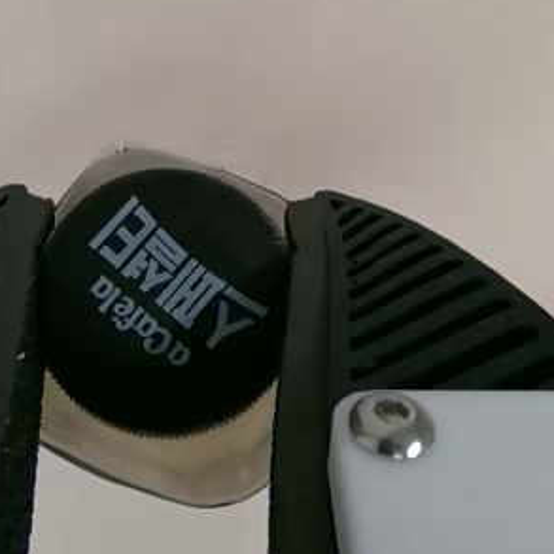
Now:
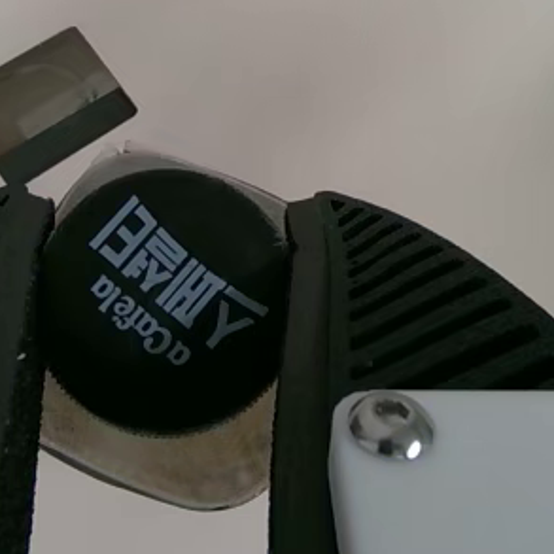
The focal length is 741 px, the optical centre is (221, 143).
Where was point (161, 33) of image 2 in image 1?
[301, 180]
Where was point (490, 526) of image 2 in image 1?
on the gripper
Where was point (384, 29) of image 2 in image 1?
[509, 195]
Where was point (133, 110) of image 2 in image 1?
hidden
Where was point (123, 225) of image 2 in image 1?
on the gripper
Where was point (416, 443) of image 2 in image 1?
on the gripper
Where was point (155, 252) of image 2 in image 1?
moved
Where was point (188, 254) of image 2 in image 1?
moved
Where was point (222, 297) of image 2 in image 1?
moved
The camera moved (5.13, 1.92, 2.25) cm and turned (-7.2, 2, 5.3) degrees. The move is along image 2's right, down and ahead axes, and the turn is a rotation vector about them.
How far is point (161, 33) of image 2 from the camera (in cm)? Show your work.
Match in image 1: (301, 180)
Lens distortion: small
Without the rotation = (301, 180) rotated by (7.2, -2, -5.3) degrees = (274, 81)
Shift in x = 274 - 161 = 113 px
Pixels from centre = 274 - 221 = 53 px
Depth = (focal length * move right - pixels from centre * move ahead) / shift = (741 * 5.13 - 53 * 2.25) / 113 = (3801.33 - 119.25) / 113 = 3682.08 / 113 = 32.6 cm
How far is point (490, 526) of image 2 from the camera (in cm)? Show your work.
Match in image 1: it moves with the camera, so can't triangulate
Estimated depth: about 5.9 cm
